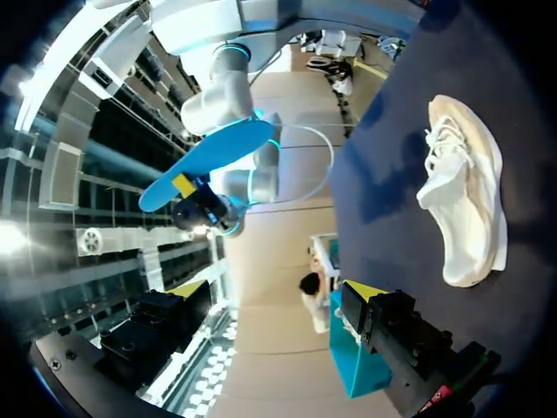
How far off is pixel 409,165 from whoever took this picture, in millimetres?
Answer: 346
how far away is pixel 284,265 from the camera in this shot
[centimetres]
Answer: 246.8
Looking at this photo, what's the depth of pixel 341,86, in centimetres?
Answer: 190.3
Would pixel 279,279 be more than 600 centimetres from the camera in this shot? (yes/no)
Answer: No
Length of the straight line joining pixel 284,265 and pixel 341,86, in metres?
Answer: 2.567
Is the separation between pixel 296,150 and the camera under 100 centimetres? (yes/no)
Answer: No
